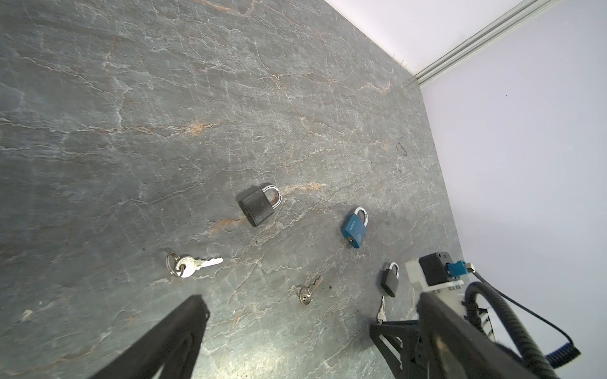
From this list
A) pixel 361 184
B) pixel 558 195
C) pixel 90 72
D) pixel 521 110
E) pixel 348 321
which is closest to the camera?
pixel 90 72

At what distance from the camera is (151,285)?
0.174 metres

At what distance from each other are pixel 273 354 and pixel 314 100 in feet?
1.094

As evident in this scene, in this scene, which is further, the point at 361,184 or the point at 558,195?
the point at 558,195

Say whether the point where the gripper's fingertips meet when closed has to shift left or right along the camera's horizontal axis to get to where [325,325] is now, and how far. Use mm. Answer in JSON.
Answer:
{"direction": "right", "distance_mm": 23}

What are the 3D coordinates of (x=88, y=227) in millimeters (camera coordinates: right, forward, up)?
(-166, 160, -29)

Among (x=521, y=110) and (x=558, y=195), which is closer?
(x=558, y=195)

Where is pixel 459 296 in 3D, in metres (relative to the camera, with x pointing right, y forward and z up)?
(0.166, 0.233, -0.112)

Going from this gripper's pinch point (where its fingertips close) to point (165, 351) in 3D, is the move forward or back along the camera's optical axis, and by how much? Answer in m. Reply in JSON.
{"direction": "back", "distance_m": 0.024}

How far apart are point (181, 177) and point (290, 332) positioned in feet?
0.631

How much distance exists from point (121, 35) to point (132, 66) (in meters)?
0.030

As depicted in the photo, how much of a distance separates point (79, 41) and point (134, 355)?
253mm

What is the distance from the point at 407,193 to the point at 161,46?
487 mm

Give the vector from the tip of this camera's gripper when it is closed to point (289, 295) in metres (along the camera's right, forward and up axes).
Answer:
(-0.020, 0.152, -0.067)

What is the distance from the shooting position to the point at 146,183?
0.189 meters

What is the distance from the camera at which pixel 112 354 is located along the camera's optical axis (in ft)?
0.499

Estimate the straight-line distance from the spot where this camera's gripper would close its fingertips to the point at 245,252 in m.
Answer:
0.149

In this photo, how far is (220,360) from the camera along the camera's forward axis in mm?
190

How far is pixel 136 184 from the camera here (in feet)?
0.607

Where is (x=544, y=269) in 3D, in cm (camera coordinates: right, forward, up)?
(57.7, 51.6, -19.0)

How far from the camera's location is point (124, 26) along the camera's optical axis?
0.689 feet

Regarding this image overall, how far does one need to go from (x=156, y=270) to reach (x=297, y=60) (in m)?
0.342

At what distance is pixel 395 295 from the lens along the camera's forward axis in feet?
1.141

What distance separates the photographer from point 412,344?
232 mm

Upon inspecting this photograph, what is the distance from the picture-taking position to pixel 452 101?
0.691 metres

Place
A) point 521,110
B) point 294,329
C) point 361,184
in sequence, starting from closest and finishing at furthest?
point 294,329 → point 361,184 → point 521,110

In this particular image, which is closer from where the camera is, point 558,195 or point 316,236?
point 316,236
